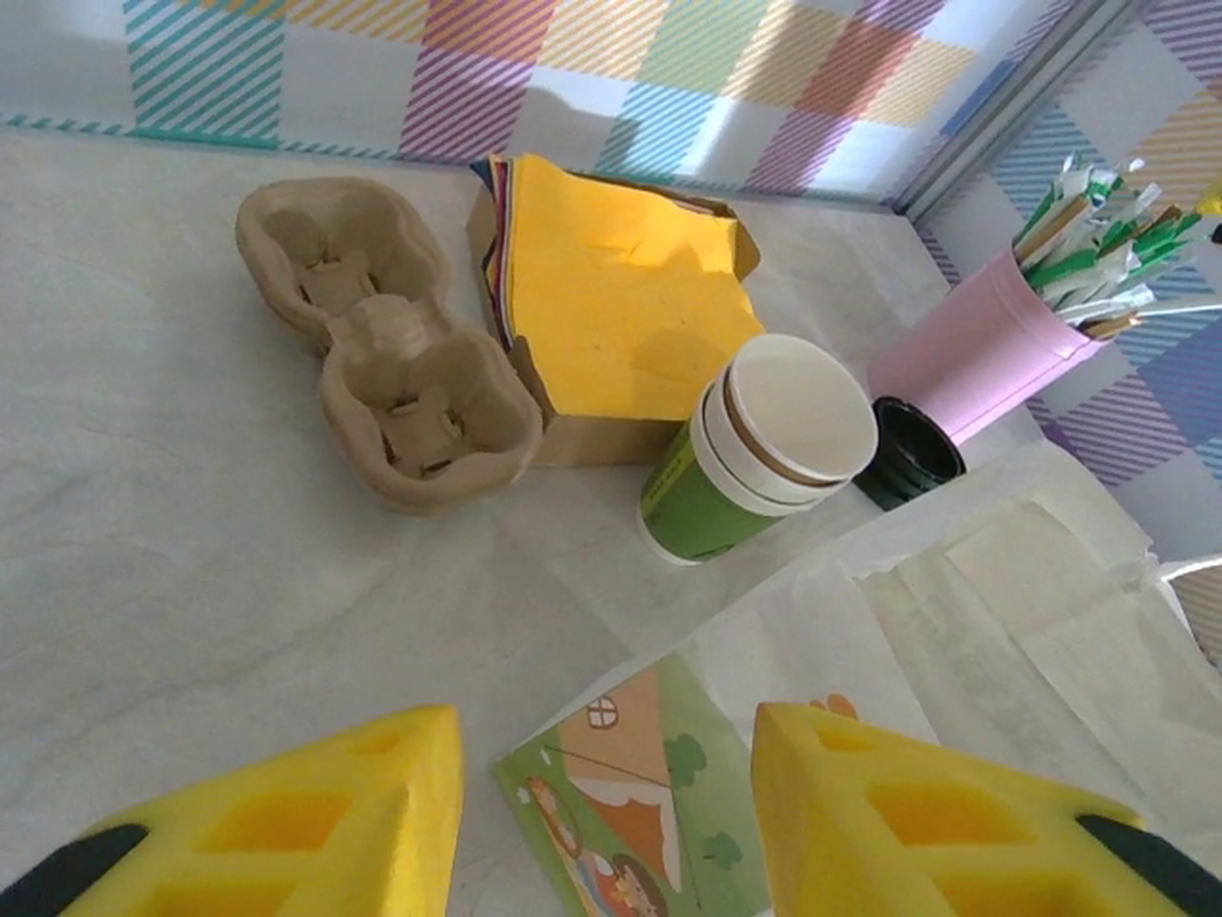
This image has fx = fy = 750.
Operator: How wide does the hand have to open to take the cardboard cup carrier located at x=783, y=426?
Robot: 0.076 m.
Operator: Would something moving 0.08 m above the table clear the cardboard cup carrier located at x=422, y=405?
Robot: Yes.
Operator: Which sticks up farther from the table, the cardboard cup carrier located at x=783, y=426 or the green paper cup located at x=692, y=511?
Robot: The cardboard cup carrier.
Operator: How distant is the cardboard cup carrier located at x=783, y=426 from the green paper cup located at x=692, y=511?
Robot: 0.082 m.
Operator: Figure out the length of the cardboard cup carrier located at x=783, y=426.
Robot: 0.156 m.
